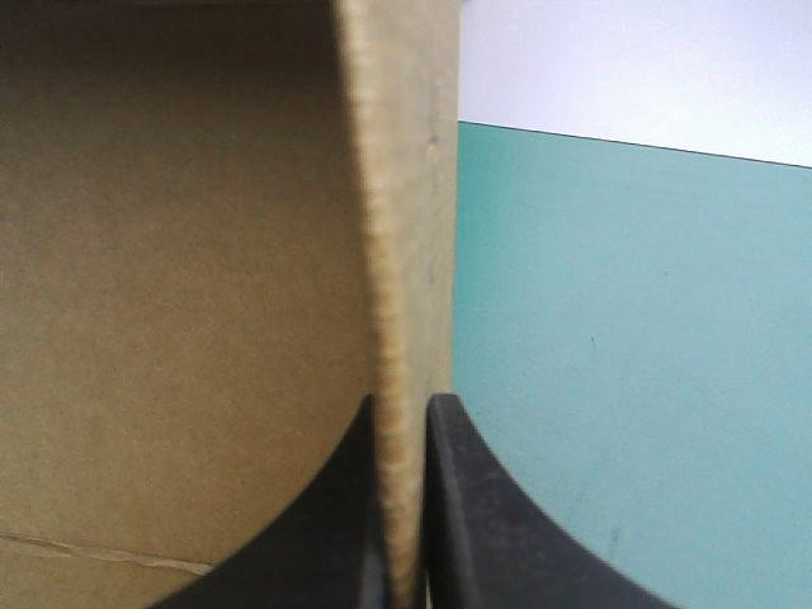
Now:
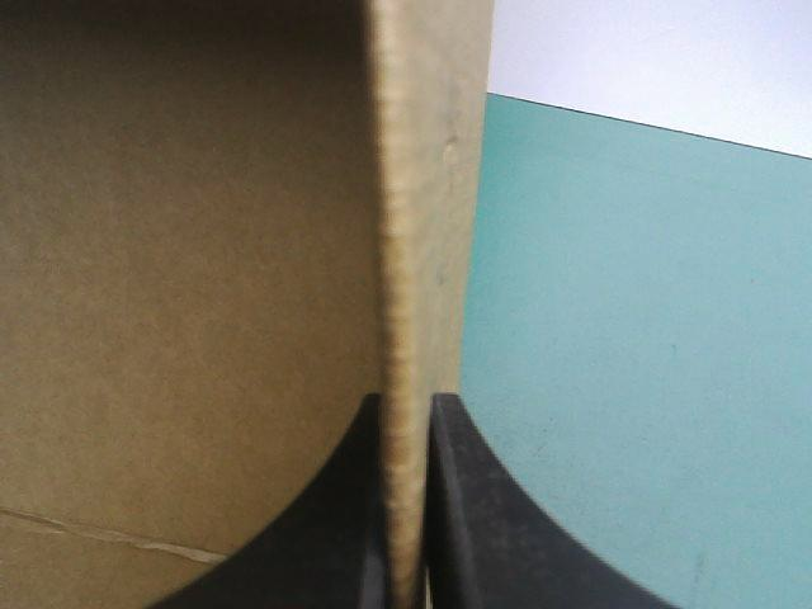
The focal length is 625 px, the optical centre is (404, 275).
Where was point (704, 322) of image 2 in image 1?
[615, 313]
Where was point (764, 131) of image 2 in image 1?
[671, 132]
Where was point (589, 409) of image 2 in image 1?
[510, 401]
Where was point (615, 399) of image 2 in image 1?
[534, 389]
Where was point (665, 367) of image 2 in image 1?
[579, 357]
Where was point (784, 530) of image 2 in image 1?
[691, 500]
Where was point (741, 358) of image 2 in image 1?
[650, 343]
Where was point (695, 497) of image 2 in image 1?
[608, 475]
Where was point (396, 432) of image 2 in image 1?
moved
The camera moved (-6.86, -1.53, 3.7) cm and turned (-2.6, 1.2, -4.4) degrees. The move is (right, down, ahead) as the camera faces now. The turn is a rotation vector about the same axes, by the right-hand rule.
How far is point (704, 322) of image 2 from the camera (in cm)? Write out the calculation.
Same point in image 1: (615, 313)
Lens distortion: small
Corrected for the turn = (615, 313) rotated by (2.6, -1.2, 4.4) degrees = (598, 300)
Shift in x = 598 − 704 = -106 px
Pixels from centre = 598 − 404 = 194 px
Depth = (focal length × move right − pixels from centre × move ahead) ÷ shift = (625 × (-6.86) − 194 × 3.7) ÷ (-106) = (-4287.5 − 717.8) ÷ (-106) = -5005.3 ÷ (-106) = 47.2 cm
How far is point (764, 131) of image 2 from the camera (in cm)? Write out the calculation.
Same point in image 1: (671, 132)
Lens distortion: small
Corrected for the turn = (671, 132) rotated by (2.6, -1.2, 4.4) degrees = (670, 124)
Shift in x = 670 − 764 = -94 px
Pixels from centre = 670 − 404 = 266 px
Depth = (focal length × move right − pixels from centre × move ahead) ÷ shift = (625 × (-6.86) − 266 × 3.7) ÷ (-94) = (-4287.5 − 984.2) ÷ (-94) = -5271.7 ÷ (-94) = 56.1 cm
